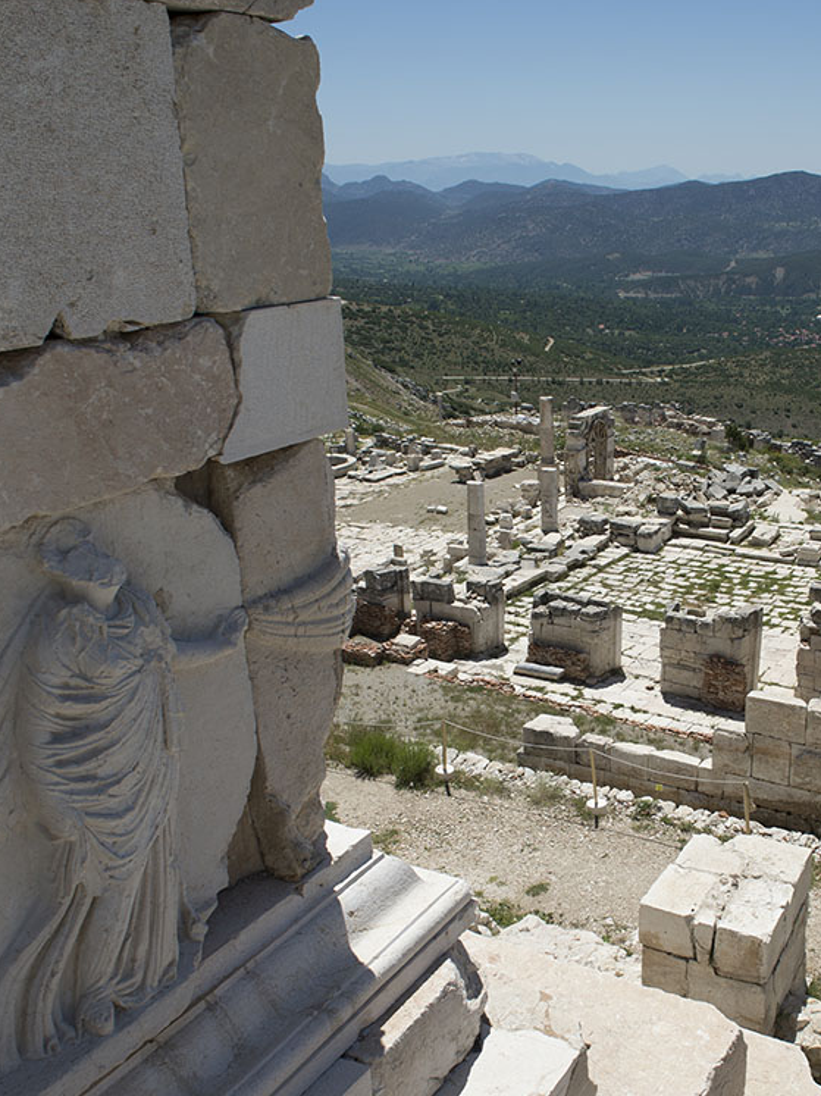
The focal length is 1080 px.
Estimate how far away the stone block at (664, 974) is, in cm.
635.9
